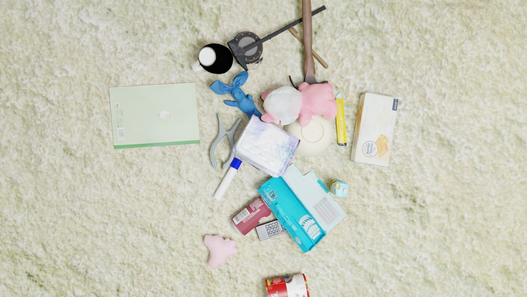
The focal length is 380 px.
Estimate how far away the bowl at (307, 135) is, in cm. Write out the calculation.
Edge pixels: (283, 129), (332, 129)
Actual size ≈ 14.4 cm
Size in the image = 332 - 283 = 49 px
Distance = focal length * actual size / size in the image = 380 * 14.4 / 49 = 111.7 cm
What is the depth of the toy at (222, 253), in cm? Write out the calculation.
Edge pixels: (204, 243), (236, 243)
Actual size ≈ 9.3 cm
Size in the image = 236 - 204 = 32 px
Distance = focal length * actual size / size in the image = 380 * 9.3 / 32 = 110.4 cm
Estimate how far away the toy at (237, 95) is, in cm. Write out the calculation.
Edge pixels: (243, 70), (258, 116)
Actual size ≈ 13.9 cm
Size in the image = sqrt((258 - 243)^2 + (116 - 70)^2) = 48 px
Distance = focal length * actual size / size in the image = 380 * 13.9 / 48 = 110.0 cm
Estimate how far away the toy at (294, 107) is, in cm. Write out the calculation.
Edge pixels: (263, 104), (336, 106)
Actual size ≈ 20.6 cm
Size in the image = sqrt((336 - 263)^2 + (106 - 104)^2) = 73 px
Distance = focal length * actual size / size in the image = 380 * 20.6 / 73 = 107.2 cm
